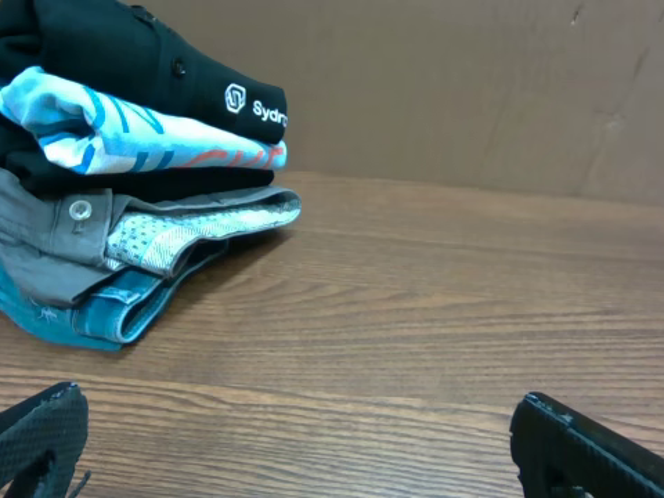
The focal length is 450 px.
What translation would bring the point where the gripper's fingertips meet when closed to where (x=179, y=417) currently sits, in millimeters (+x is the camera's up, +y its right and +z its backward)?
(-68, -85, -170)

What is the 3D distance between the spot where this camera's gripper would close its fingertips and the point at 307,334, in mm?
248

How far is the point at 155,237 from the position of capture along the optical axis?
294 mm

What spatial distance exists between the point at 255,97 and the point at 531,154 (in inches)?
15.95

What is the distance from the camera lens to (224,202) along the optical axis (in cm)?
36.8

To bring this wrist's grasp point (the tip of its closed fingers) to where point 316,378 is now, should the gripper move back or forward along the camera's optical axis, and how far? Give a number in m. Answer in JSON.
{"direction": "forward", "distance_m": 0.212}

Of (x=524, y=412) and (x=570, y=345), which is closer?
(x=524, y=412)

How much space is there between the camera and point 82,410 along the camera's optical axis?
93mm

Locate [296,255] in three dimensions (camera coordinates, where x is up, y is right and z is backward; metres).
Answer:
(-0.006, -0.034, -0.428)

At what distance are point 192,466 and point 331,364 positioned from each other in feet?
0.377

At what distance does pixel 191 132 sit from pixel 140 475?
0.718 ft

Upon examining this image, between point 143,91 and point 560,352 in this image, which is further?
point 560,352

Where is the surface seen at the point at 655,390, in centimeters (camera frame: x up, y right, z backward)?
(-10.4, 23.6, -34.2)

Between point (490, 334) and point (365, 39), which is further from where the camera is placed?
point (365, 39)

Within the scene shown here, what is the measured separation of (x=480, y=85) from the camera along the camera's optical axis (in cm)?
55.4

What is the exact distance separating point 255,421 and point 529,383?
0.197 m

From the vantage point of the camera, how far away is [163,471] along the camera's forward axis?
236 millimetres

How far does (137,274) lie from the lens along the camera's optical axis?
0.302 metres

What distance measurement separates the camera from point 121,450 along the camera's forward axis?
242 mm

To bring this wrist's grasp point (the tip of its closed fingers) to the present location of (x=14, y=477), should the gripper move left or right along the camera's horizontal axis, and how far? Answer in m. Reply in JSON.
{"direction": "left", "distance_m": 0.045}

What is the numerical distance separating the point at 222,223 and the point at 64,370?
5.93 inches

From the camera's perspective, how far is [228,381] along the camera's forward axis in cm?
29.4

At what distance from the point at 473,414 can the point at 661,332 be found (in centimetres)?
21.9

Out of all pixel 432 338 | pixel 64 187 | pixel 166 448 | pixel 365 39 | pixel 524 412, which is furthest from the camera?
pixel 365 39

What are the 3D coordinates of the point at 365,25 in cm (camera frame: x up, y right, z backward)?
(25.3, 3.8, -51.1)

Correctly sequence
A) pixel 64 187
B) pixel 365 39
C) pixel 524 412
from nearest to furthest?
1. pixel 524 412
2. pixel 64 187
3. pixel 365 39

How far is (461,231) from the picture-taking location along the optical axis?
512 millimetres
